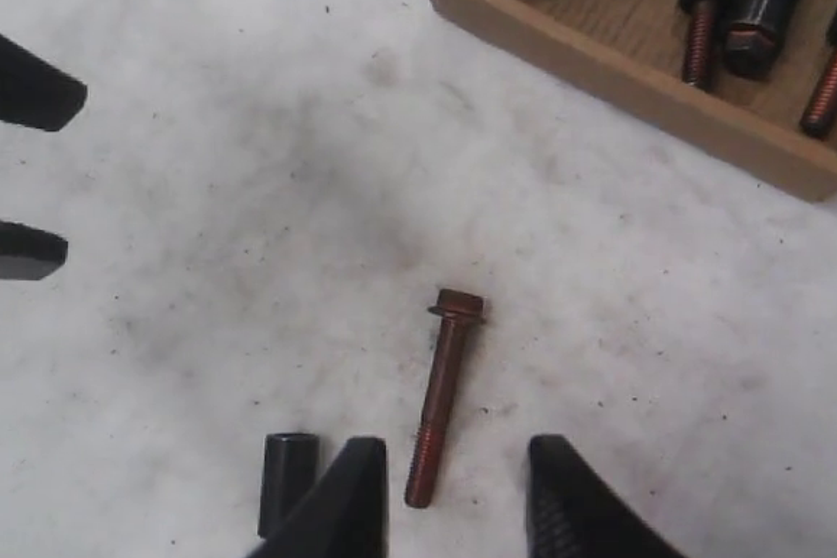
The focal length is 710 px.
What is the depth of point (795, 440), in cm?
22.1
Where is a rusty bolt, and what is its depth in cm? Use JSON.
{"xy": [444, 392], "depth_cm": 23.5}
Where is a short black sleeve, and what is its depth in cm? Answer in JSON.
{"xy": [286, 482], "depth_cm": 23.6}
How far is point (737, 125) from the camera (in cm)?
19.9
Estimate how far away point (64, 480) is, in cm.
26.8
